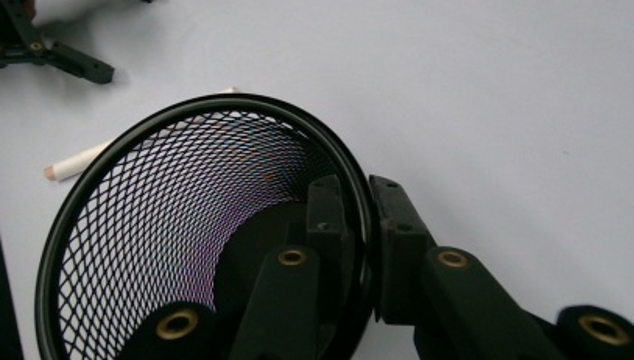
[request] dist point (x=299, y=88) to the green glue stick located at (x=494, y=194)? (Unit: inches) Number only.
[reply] Not in view
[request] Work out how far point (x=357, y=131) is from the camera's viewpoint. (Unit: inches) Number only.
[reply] 9.1
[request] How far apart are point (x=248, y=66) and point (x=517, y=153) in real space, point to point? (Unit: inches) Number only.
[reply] 8.0
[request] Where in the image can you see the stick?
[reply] (x=78, y=161)
